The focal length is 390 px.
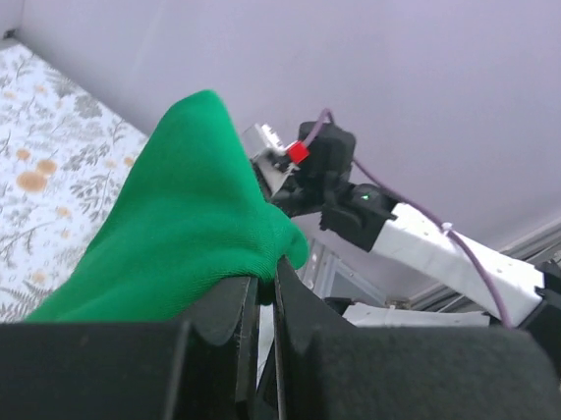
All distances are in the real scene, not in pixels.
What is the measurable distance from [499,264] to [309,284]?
0.422 meters

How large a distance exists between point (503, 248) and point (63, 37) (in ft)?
3.164

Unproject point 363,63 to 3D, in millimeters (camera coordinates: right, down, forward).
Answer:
(136, -242, 637)

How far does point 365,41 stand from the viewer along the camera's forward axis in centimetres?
61.7

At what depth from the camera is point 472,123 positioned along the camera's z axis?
0.651 m

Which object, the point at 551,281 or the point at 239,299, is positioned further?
the point at 551,281

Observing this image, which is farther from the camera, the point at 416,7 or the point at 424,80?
the point at 424,80

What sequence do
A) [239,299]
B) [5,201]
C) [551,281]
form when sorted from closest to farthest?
[239,299]
[551,281]
[5,201]

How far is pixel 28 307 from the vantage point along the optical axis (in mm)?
477

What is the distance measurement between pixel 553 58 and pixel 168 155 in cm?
62.9

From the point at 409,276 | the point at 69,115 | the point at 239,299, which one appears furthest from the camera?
the point at 409,276

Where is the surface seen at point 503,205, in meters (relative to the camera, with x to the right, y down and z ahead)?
(0.415, -0.008, 0.725)

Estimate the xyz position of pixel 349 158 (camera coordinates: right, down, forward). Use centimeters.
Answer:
(8.3, -6.2, 47.0)

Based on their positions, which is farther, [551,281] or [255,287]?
[551,281]

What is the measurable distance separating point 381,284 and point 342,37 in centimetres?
56.3

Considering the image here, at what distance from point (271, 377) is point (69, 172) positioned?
47.0cm

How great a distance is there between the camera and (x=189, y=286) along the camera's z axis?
113 mm

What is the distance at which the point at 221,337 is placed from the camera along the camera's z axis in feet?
0.220

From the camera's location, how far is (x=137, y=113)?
79.2 cm

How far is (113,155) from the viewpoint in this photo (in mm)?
699

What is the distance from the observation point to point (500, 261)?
43.9 cm

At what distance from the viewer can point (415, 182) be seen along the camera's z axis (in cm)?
74.0

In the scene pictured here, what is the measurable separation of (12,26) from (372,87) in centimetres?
70.0
